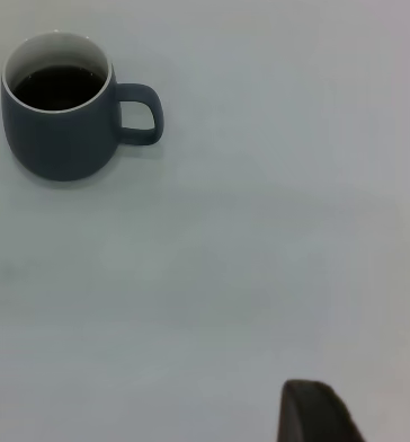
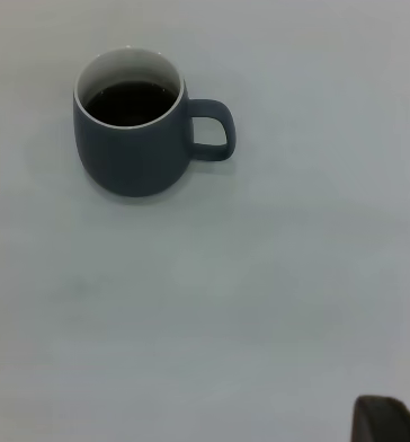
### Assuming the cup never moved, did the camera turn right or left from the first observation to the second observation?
Left.

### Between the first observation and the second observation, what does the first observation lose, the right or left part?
Left.

